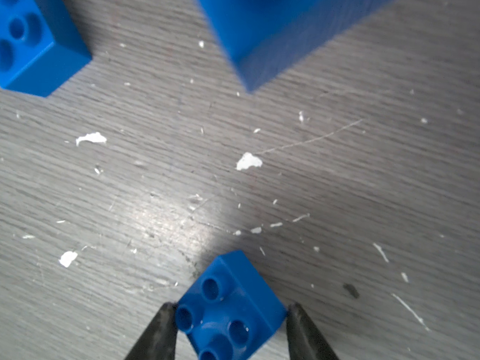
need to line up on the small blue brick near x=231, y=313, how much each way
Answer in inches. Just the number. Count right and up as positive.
[-0.2, +0.4]
